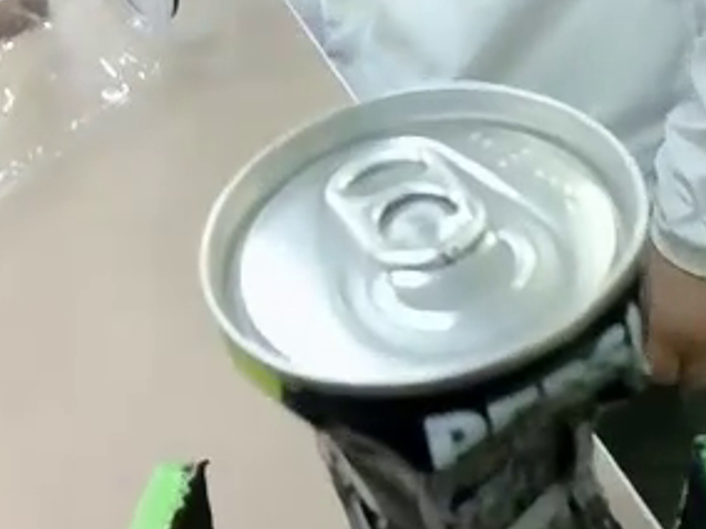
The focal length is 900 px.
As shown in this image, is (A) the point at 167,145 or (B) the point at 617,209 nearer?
(B) the point at 617,209

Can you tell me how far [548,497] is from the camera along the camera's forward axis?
4.82 inches

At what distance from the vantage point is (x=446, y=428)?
0.088 m

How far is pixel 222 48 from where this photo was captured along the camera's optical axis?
0.451 m

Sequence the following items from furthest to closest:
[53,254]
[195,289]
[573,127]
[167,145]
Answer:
[167,145], [53,254], [195,289], [573,127]

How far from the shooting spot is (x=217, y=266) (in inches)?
4.02

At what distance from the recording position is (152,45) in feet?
1.529

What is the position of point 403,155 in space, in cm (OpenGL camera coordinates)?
(0.6, 1.4, -11.3)

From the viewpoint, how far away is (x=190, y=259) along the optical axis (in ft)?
1.005

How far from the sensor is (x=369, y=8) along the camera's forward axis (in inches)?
17.72

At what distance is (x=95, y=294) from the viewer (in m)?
0.306

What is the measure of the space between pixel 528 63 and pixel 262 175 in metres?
0.333

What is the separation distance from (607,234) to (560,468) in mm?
40

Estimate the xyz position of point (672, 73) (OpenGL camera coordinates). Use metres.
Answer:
(0.158, 0.095, -0.418)

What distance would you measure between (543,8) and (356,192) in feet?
1.076

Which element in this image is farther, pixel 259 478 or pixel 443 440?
pixel 259 478

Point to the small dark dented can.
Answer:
(446, 348)

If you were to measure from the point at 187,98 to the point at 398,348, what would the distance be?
346 millimetres
